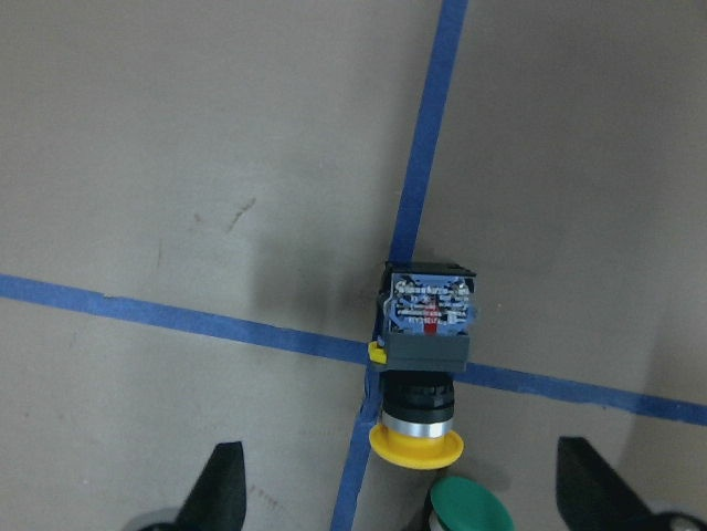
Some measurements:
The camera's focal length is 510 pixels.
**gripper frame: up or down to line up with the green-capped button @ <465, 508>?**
down

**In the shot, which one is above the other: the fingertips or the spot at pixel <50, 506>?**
the fingertips

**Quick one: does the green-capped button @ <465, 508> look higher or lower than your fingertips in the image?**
lower

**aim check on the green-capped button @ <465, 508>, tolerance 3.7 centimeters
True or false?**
false

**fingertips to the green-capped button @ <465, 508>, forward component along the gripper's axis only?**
0.052 meters

